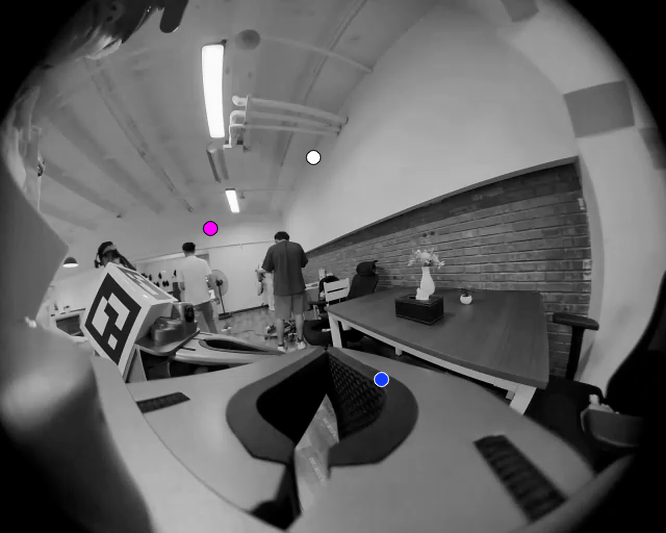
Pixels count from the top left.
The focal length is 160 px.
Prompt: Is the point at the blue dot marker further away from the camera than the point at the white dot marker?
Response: No.

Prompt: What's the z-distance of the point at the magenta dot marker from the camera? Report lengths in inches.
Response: 157.4 inches.

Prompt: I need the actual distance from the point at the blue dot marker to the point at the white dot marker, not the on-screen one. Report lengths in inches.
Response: 125.2 inches.

